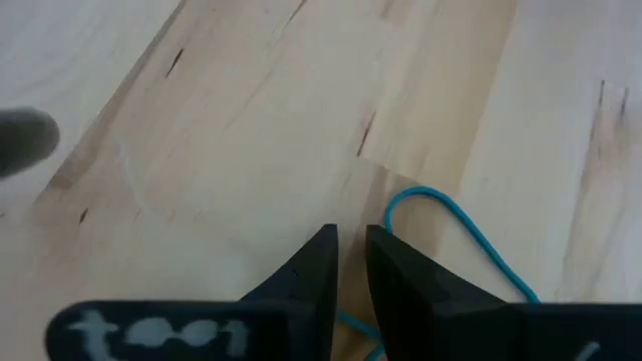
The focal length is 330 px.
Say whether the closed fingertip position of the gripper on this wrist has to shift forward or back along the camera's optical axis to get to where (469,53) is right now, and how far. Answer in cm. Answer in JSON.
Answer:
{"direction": "forward", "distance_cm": 2.6}

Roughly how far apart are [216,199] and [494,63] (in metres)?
0.12

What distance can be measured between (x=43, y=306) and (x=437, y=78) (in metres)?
0.16

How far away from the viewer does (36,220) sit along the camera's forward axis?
107 millimetres

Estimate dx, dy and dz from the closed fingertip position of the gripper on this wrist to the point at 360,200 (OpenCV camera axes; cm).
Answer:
(0.3, -1.3, 0.7)

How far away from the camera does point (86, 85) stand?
12.0 cm

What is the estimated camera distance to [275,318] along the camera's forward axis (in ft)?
0.11

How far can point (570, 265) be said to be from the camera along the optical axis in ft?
0.38

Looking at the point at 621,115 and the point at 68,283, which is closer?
the point at 68,283

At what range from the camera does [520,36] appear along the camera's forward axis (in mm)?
139

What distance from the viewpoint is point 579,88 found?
5.32 inches

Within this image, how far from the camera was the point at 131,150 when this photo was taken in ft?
0.38

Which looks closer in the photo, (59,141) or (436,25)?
(59,141)

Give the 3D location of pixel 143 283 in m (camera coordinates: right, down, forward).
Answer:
(-0.058, 0.032, 0.104)

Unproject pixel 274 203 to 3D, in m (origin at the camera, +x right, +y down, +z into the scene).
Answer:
(-0.017, 0.007, 0.114)

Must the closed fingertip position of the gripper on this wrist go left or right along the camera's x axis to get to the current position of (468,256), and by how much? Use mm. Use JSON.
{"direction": "right", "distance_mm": 41}

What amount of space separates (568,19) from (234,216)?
0.548ft

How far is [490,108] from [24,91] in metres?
0.18

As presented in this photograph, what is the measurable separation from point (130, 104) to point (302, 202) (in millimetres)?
73

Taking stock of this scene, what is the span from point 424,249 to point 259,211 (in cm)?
5.9

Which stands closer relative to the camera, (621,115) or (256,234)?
(256,234)

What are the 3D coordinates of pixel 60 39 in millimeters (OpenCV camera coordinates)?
(-101, -55, 124)

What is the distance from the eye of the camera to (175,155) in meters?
0.12

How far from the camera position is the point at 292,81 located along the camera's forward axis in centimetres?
12.6

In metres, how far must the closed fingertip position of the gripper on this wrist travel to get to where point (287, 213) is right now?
0.02
